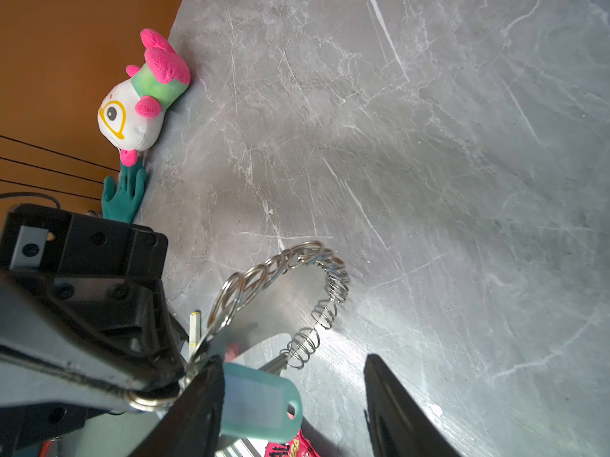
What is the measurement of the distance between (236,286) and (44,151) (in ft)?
2.041

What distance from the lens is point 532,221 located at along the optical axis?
0.700ft

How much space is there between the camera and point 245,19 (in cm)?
39.8

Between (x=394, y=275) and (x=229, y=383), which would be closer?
(x=229, y=383)

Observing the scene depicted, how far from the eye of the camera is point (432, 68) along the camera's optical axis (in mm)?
261

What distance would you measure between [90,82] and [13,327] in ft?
1.923

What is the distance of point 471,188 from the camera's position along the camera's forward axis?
23.5 centimetres

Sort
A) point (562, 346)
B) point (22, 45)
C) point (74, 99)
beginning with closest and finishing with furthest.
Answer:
point (562, 346), point (22, 45), point (74, 99)

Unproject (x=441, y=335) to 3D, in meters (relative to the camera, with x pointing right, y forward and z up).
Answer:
(0.119, 0.232, -0.087)

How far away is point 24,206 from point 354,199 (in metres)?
0.250

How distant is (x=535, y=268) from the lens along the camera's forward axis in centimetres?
20.9

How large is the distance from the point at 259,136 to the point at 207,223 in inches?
5.63

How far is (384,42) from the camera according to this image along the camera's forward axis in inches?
11.35

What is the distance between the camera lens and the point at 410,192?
257mm

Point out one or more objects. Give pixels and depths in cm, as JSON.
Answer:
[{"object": "tagged key", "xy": [258, 401], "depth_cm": 10.1}]

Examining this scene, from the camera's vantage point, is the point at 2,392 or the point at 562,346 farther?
the point at 562,346

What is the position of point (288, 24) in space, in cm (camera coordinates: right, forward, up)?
(-2.4, 35.5, 26.9)

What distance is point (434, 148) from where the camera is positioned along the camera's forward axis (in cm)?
25.2
